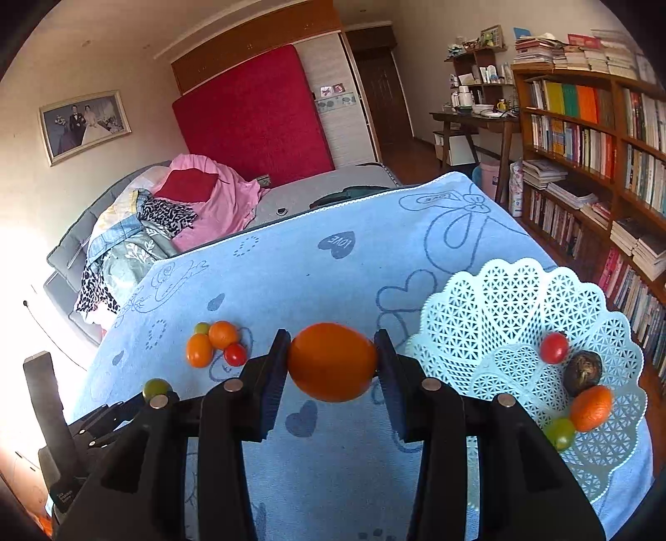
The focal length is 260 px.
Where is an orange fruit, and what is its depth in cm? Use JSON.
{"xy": [331, 361], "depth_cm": 10.1}
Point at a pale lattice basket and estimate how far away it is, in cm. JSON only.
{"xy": [520, 291], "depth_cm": 19.2}
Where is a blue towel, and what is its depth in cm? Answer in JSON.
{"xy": [291, 266], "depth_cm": 39.4}
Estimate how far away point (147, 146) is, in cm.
203.6
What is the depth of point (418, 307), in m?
0.262
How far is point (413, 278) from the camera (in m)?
0.296
